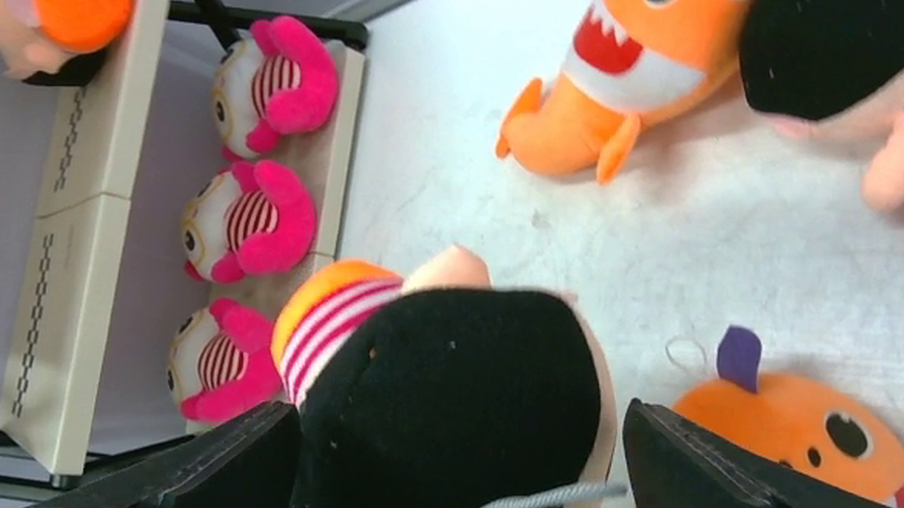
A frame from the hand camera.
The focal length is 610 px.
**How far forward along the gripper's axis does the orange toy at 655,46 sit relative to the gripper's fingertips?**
25.4 centimetres from the fingertips.

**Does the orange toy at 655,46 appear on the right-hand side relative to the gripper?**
yes

